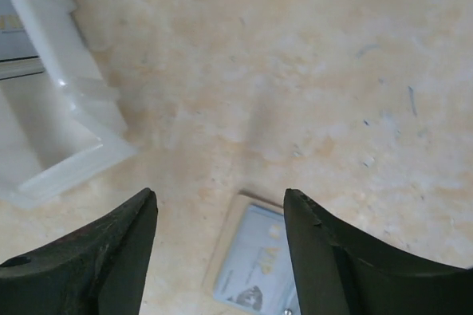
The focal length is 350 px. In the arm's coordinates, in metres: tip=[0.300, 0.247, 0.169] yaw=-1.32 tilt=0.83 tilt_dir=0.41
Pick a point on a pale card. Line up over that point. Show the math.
Pale card: at (259, 271)
Going straight down, the gripper lands at: (254, 162)
Offset right in the image ≈ 0.006 m
Offset up in the image ≈ -0.095 m
Image right, in the arm's axes = (cos(yaw), sin(yaw)) = (cos(-1.32), sin(-1.32)) = (0.248, -0.969)
Image up, in the arm's axes = (-sin(yaw), cos(yaw)) = (0.969, 0.248)
Move = offset right · image right + offset up · image up = 0.006 · (0.248, -0.969) + (-0.095) · (0.969, 0.248) = (-0.091, -0.029) m
Goal = tip + move = (0.300, 0.247) + (-0.091, -0.029) = (0.209, 0.218) m
Length of the move = √((-0.091)² + (-0.029)²) = 0.096 m
Lined up to begin with (within 0.02 m)? 0.096 ≥ 0.02, so no
